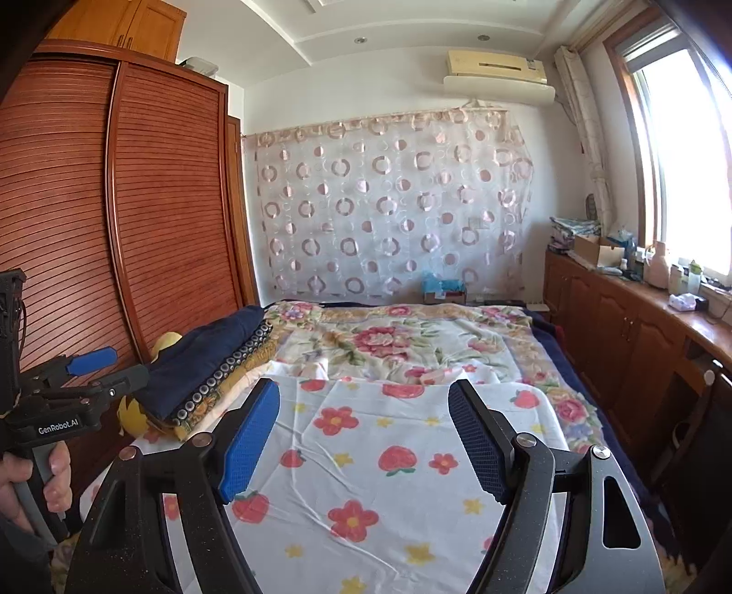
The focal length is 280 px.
> How much distance separates the camera from the spot at pixel (395, 167), in centimetres? Reply in plain English.
Somewhere near 186 cm.
> Give a pixel on a slatted wooden wardrobe, and its distance along the optical axis in centimetres. Don't guess: give "None" if it isn't shown.
(160, 229), 86 cm
> What's the z-distance of the spot at pixel (479, 273) from the camera, in centimetres? Reply in plain English.
The camera is 200 cm from the spot at pixel (479, 273).
